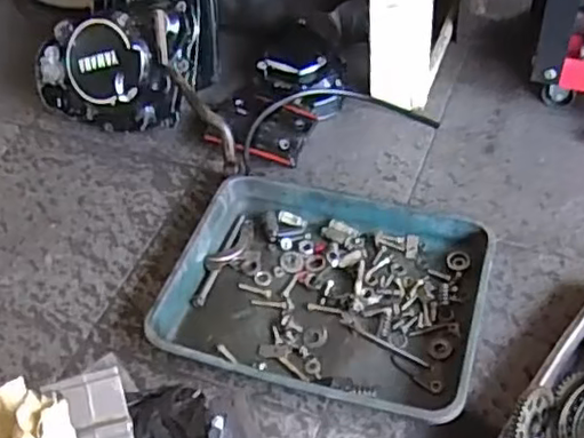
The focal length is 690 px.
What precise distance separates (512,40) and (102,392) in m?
0.88

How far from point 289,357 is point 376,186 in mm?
285

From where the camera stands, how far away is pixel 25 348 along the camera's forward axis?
32.14 inches

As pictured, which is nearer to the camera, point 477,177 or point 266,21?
point 477,177

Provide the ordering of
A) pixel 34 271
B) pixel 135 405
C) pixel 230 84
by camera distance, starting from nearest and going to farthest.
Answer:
pixel 135 405
pixel 34 271
pixel 230 84

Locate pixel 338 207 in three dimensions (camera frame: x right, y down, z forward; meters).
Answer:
(0.061, -0.015, 0.884)

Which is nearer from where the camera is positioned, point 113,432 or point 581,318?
point 113,432

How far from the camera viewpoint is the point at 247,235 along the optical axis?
35.03 inches

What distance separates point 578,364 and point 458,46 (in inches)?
23.17

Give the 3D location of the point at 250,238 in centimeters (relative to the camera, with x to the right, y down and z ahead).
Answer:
(-5.2, 2.5, 88.5)

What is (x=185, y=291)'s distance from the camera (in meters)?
0.82

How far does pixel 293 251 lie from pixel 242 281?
0.243ft

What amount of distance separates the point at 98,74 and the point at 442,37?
537 millimetres

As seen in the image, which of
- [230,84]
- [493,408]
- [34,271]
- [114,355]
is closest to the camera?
[493,408]

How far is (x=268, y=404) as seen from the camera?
0.75 metres

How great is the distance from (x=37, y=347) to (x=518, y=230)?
602 mm

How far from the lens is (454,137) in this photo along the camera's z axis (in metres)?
0.98

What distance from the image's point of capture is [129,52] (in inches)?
36.71

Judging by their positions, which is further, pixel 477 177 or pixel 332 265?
pixel 477 177

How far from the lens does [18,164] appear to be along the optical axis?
1.02m

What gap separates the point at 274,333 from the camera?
794 millimetres

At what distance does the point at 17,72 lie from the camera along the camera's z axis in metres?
1.18

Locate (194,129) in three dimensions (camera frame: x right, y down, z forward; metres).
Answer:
(-0.142, -0.131, 1.029)
